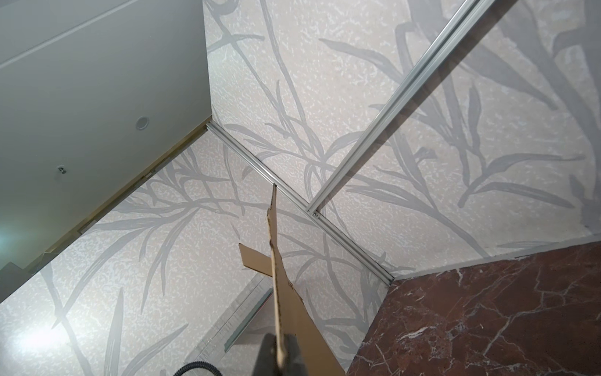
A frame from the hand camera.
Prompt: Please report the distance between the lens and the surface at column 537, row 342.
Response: 407 mm

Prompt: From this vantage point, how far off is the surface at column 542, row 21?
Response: 369 mm

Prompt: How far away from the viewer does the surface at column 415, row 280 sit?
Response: 798 mm

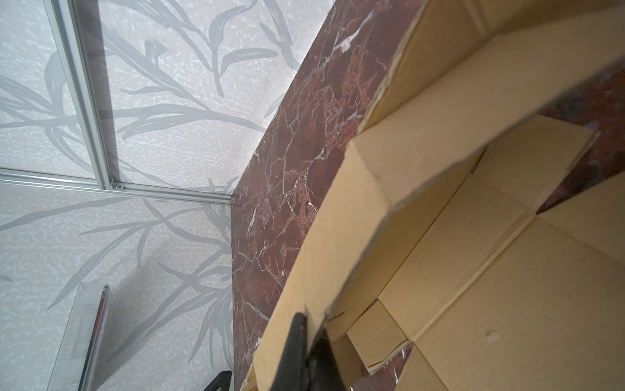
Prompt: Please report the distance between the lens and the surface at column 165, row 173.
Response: 746 mm

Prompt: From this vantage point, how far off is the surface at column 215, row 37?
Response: 436 mm

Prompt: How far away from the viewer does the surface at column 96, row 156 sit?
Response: 590 mm

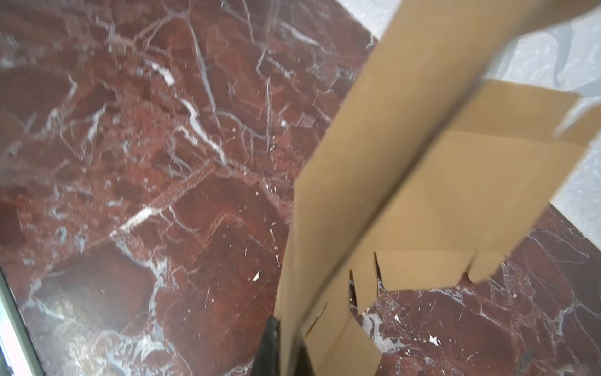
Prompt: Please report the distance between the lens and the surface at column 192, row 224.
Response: 261 mm

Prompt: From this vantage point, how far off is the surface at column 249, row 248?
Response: 272 mm

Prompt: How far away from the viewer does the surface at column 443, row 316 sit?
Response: 318 mm

